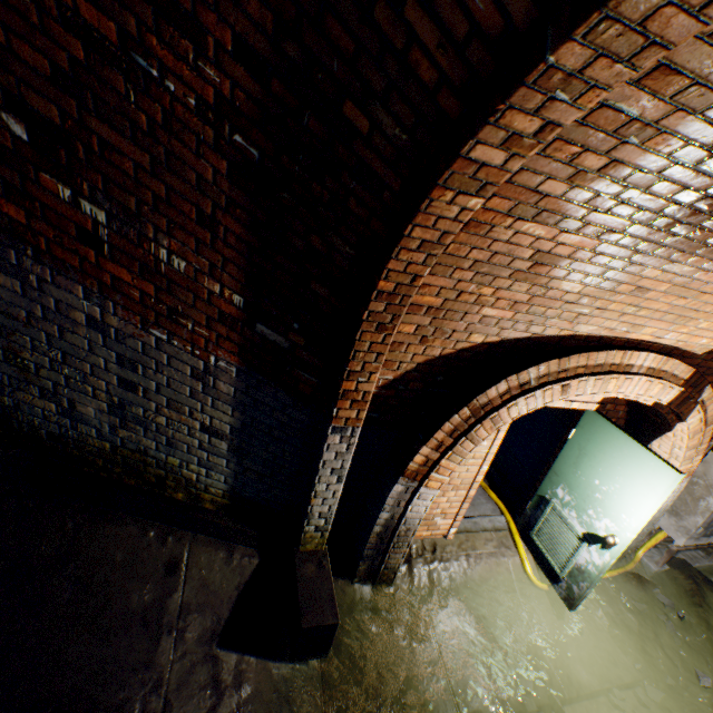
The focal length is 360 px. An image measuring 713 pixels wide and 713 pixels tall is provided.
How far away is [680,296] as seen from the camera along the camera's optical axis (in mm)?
2715

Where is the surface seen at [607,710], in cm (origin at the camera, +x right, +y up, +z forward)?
(262, -368, 371)

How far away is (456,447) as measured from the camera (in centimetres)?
314

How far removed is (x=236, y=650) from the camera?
2.95 meters

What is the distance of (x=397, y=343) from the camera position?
2.79m

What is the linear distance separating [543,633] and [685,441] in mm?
2710

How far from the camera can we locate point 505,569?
446 cm

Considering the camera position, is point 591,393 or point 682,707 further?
point 682,707

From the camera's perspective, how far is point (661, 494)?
3.36 m

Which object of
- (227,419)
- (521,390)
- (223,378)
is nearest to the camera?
(223,378)

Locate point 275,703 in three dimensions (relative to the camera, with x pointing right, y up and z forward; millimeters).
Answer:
(-651, -2797, 2873)

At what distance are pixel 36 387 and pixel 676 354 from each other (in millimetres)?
5418

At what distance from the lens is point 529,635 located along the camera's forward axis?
4.04 meters

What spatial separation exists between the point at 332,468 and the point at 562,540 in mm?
3174

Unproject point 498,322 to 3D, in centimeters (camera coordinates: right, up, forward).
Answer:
(111, 27, 279)

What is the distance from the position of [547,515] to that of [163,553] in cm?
432

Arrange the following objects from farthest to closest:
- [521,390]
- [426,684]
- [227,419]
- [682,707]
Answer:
1. [682,707]
2. [426,684]
3. [521,390]
4. [227,419]

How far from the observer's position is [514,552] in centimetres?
465

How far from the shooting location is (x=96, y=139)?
1.81 metres

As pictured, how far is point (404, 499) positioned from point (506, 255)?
2.35 meters

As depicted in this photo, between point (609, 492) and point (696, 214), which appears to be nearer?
point (696, 214)

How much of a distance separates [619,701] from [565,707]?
66cm

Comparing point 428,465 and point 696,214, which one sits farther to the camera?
point 428,465
